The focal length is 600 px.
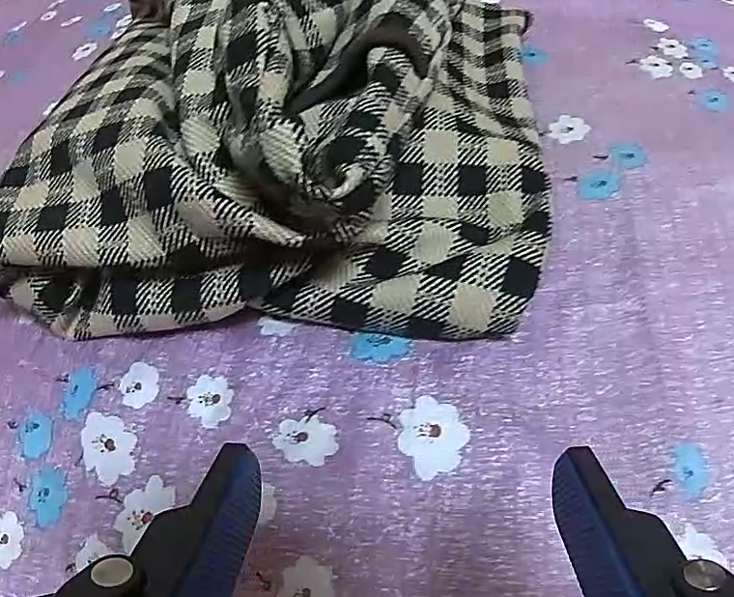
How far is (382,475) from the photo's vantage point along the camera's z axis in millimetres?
181

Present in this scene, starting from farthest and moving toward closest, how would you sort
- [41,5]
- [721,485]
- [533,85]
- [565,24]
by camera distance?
[41,5] → [565,24] → [533,85] → [721,485]

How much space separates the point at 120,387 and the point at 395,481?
109 millimetres

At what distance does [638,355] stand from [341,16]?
0.190 metres

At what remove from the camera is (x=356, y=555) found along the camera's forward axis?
165 millimetres

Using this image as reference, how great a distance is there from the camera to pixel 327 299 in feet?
0.693

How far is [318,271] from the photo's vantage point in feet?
0.699

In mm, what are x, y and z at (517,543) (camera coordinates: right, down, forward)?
(43, 72, 162)

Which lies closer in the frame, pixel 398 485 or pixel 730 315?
pixel 398 485

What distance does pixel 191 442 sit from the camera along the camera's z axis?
0.636ft

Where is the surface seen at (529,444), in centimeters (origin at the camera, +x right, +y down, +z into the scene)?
(5.2, 4.7, 18.2)

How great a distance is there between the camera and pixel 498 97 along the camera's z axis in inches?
11.49

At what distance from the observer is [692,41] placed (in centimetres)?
35.9

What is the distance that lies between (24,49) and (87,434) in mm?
452

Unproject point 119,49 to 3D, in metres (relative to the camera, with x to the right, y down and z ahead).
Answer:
(-0.135, -0.133, 0.281)

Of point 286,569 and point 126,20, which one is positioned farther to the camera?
point 126,20

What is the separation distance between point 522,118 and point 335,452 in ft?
0.603

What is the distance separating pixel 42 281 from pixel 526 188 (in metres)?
0.196

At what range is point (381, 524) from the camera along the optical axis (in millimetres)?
171

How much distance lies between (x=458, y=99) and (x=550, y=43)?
150 mm

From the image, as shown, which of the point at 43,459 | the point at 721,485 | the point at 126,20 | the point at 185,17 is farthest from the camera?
the point at 126,20

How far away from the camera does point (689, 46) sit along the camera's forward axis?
35.2 cm

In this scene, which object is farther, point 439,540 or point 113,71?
point 113,71
